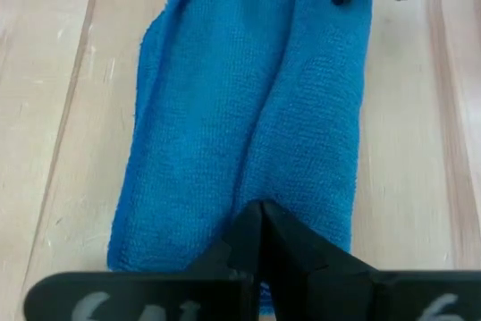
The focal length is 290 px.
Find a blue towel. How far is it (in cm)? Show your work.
Pixel: (251, 67)
Edge pixels: (135, 125), (356, 145)
Size in pixels = √((356 - 135)² + (145 - 125)²) = 222 px
Physical size ≈ 8.3 cm
Depth = focal length × physical size / size in pixels = 290 × 8.3 / 222 = 10.8 cm
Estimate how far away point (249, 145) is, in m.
0.109
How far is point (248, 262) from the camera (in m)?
0.062
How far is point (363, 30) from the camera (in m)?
0.117
